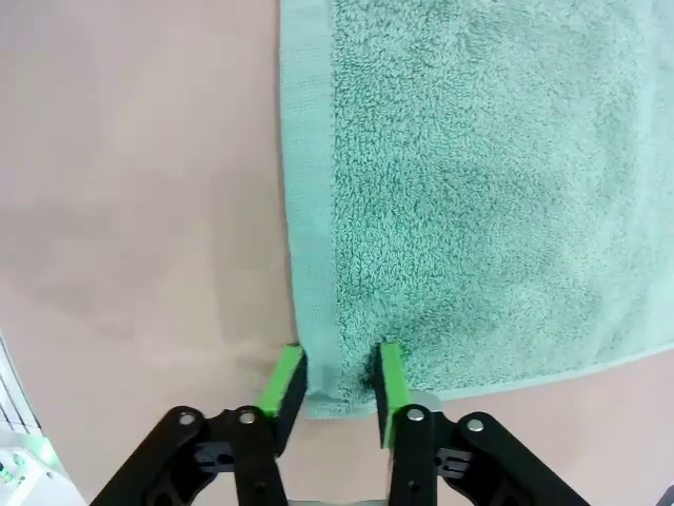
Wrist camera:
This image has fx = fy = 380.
Q: I'd like to know which is nearer the camera: the surface at column 430, row 112 or the surface at column 616, row 264.
A: The surface at column 430, row 112
Q: Find out if the towel at column 484, row 178 is farther than 0.2 m from the camera
Write 1 for yes and 0 for no.
A: 0
Q: Which has the lower depth value, the surface at column 65, row 408 or the surface at column 214, row 91?
A: The surface at column 214, row 91
Q: Camera distance of the surface at column 626, row 190, in meters?
A: ~0.141 m
Q: What's the spatial distance between the towel at column 484, row 178 and the surface at column 55, row 249, in meters?
A: ~0.172 m
Q: distance camera the surface at column 55, row 249
In meters, please.
A: ~0.125 m
